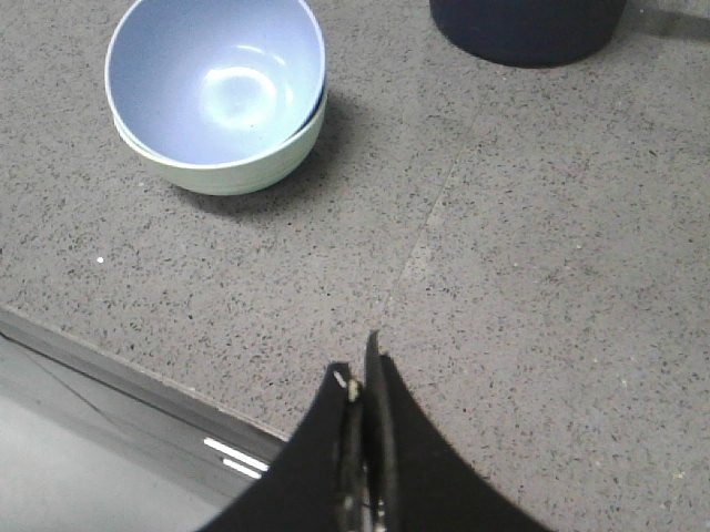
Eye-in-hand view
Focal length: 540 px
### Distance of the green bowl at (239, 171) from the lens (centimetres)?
31.4 cm.

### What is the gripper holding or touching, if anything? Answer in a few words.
Nothing

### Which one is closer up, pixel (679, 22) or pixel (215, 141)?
Pixel (215, 141).

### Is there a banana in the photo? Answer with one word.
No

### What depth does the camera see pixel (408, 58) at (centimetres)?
44.4 cm.

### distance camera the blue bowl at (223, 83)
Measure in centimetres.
37.7 cm.

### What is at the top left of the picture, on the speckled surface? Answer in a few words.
Two stacked bowls

